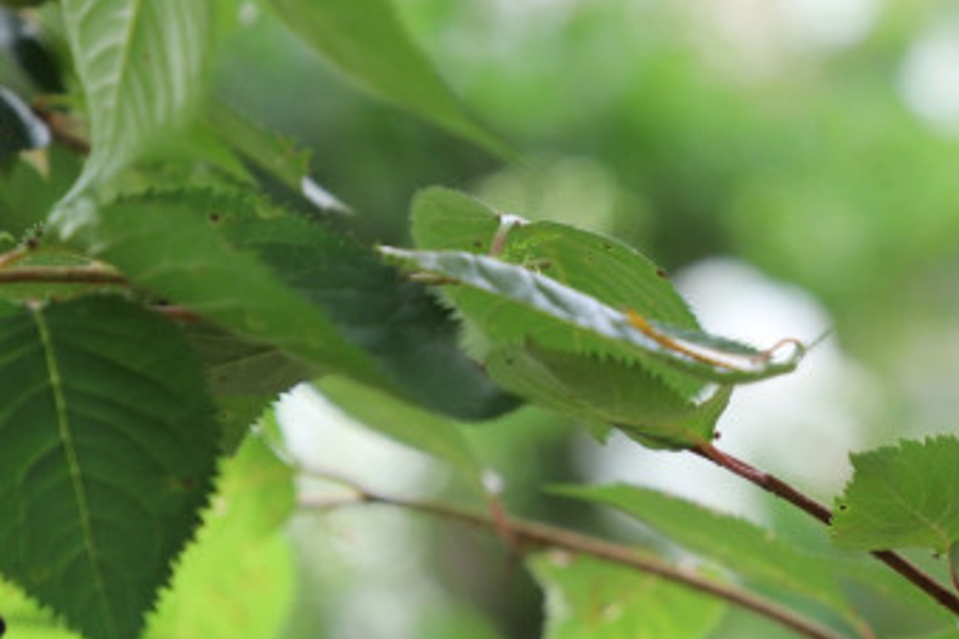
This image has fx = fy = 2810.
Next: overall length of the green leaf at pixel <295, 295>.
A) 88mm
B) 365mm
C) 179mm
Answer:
A
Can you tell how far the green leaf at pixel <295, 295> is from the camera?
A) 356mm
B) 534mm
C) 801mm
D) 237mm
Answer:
B
